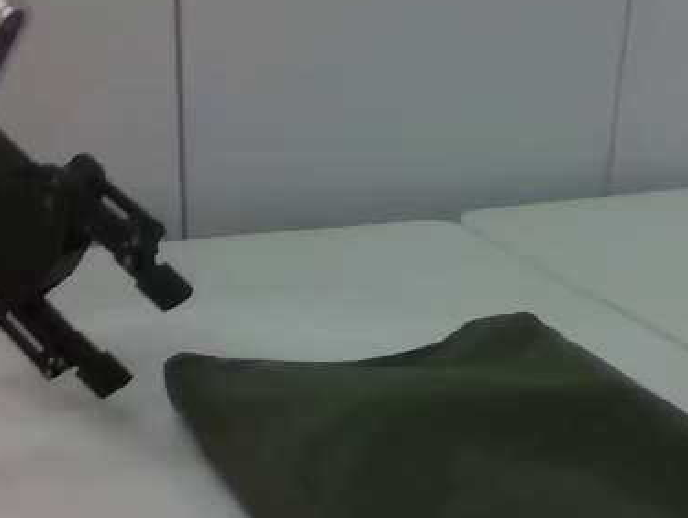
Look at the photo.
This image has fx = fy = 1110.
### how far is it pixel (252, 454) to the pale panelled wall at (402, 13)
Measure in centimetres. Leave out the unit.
51.3

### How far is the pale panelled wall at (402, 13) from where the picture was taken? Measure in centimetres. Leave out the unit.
91.0

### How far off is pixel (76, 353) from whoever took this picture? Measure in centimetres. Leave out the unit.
54.3

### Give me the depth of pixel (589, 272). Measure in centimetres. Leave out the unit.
79.3

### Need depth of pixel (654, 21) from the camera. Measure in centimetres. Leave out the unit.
99.2

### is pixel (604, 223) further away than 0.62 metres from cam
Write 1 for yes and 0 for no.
1

